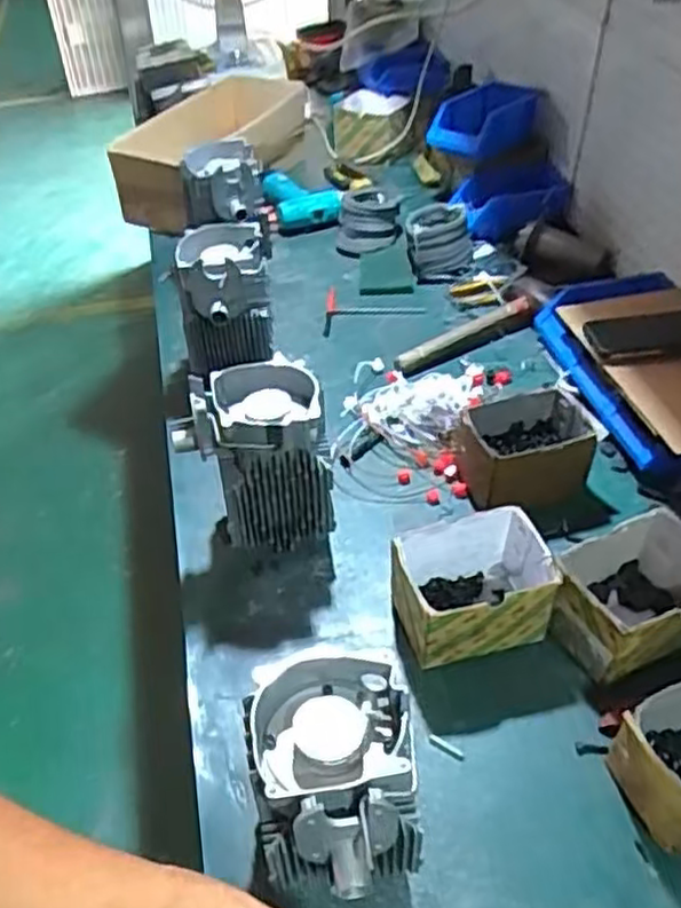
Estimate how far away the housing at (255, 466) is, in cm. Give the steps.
Endpoints: (275, 357), (275, 553)
Actual size ≈ 22.2 cm
Size in pixels = 553 − 357 = 196 px
Focal length ≈ 790 px
Depth = focal length × actual size ÷ size in pixels = 790 × 22.2 ÷ 196 = 89.5 cm
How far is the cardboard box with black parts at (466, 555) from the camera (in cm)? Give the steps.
Endpoints: (393, 611), (557, 568)
Actual size ≈ 17.7 cm
Size in pixels = √((557 − 393)² + (611 − 568)²) = 170 px
Depth = focal length × actual size ÷ size in pixels = 790 × 17.7 ÷ 170 = 82.3 cm
